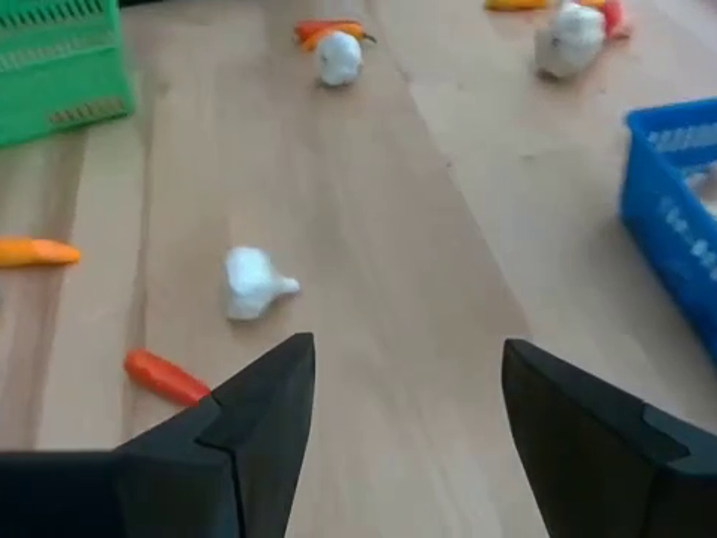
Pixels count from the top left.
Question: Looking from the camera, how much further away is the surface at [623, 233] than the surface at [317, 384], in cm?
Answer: Roughly 3.9 cm farther from the camera.

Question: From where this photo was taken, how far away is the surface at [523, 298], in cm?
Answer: 24.6 cm or so.

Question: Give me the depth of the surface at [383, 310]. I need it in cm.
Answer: Roughly 24.8 cm from the viewpoint.

